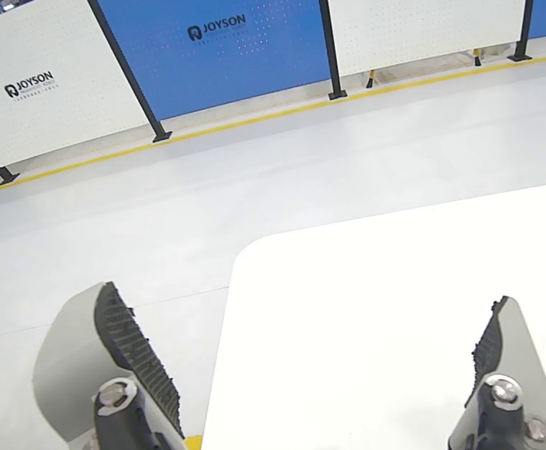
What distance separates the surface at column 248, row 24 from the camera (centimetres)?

about 255.8 centimetres

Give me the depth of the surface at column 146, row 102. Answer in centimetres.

about 290.1 centimetres

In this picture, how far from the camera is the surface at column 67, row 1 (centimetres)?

about 257.5 centimetres

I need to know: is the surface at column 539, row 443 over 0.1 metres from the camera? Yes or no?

no

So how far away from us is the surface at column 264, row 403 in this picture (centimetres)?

about 27.8 centimetres

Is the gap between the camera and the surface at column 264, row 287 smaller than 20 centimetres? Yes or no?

no

